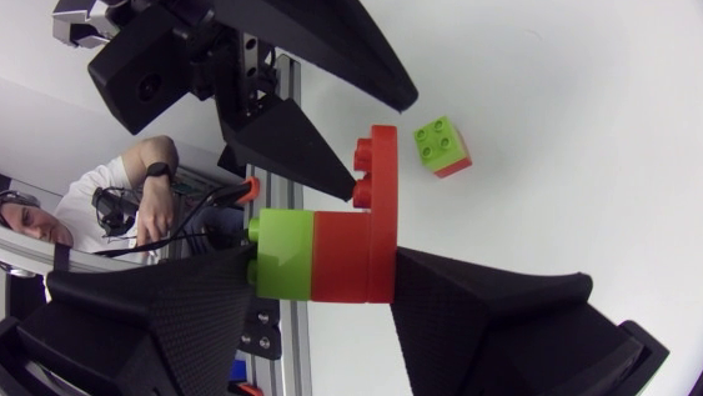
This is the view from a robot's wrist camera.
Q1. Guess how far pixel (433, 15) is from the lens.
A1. Roughly 27.2 cm.

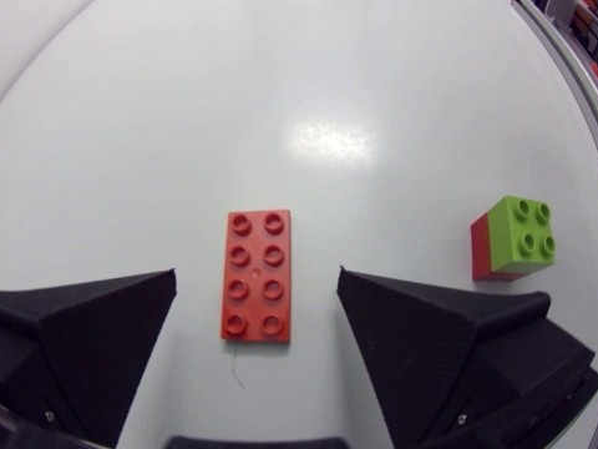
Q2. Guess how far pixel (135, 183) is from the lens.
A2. Roughly 16.0 cm.

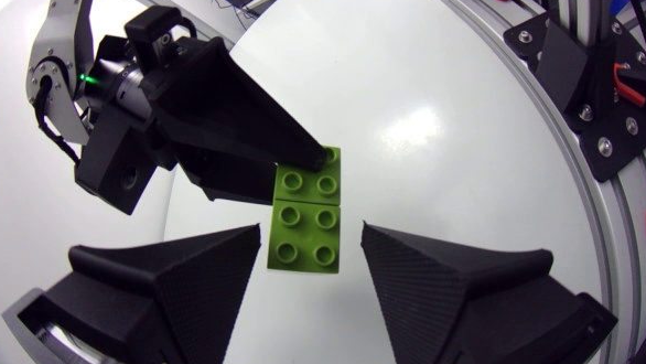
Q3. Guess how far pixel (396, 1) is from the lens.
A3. Roughly 32.8 cm.

